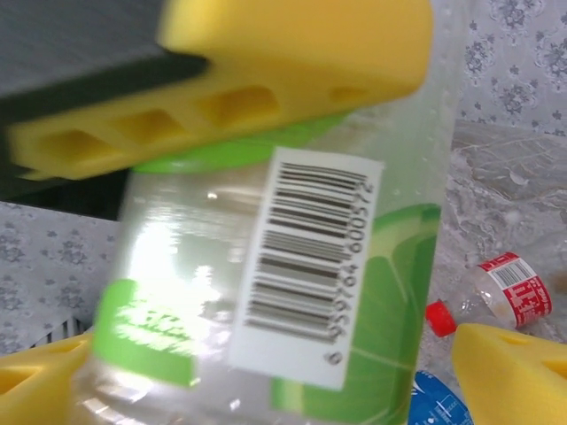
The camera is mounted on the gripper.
**Question:** Depth of the point at (62,22) from the viewer? [m] A rough figure will do.
**Answer:** 0.04

**Question:** Can you tell if the point at (475,187) is closer to the camera than the point at (141,201)? (Y/N)
**Answer:** N

**Question:** please estimate depth for the point at (320,276)
[m] A rough figure will do.
**Answer:** 0.05

**Question:** Could you check which is nearer to the camera, the point at (503,141) or the point at (481,337)?
**Answer:** point at (481,337)

**Question:** What's the straight distance from the point at (503,141) over to the point at (62,22)? [m] A rough figure will do.
**Answer:** 0.59

